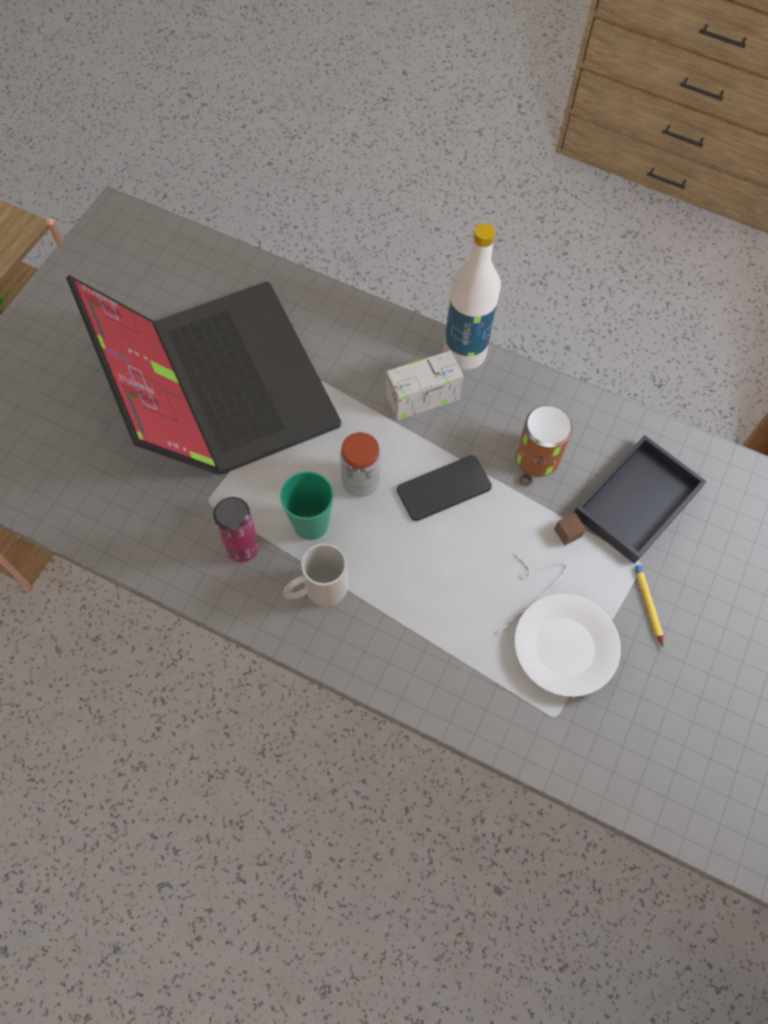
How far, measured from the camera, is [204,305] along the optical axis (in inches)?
63.45

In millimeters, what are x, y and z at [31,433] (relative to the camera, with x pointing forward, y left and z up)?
(1514, 584, 130)

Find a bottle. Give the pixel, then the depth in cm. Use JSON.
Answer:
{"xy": [473, 302], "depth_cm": 141.3}

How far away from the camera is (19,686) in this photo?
88.45 inches

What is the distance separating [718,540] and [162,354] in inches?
37.91

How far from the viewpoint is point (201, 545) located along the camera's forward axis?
1435mm

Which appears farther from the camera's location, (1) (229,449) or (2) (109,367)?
(1) (229,449)

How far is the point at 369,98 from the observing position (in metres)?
3.105

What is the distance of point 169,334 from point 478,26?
231.4 cm

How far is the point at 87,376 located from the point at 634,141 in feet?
6.612

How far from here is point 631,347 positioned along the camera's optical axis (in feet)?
8.845

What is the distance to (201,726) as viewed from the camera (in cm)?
221.3

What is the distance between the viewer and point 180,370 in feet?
5.100

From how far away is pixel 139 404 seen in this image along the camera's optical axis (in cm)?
136.9

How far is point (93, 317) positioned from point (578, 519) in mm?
813

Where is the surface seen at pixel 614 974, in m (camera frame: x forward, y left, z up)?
(2.003, -0.505, -1.014)

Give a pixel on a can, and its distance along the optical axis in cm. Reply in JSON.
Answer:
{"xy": [543, 440], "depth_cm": 139.8}

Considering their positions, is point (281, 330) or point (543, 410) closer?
point (543, 410)

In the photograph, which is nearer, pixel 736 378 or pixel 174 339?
pixel 174 339
